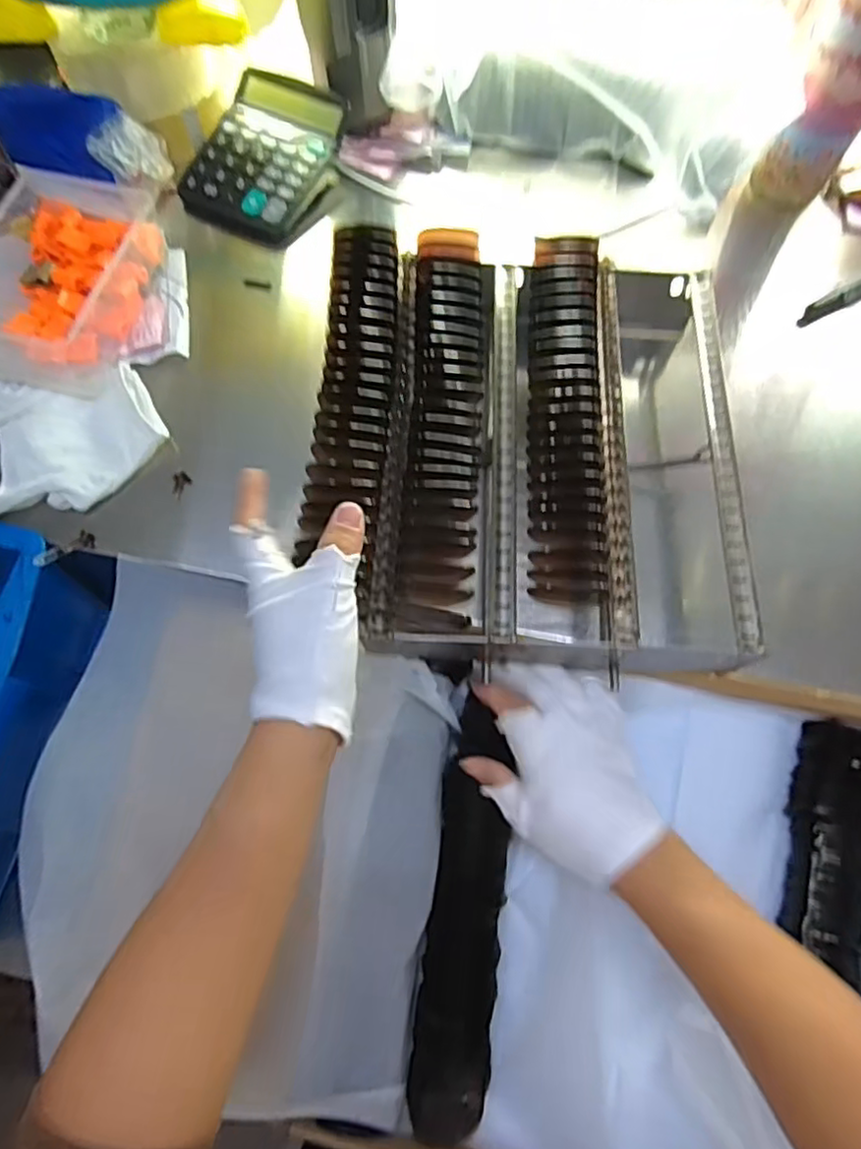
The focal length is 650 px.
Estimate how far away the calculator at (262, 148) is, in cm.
60.1
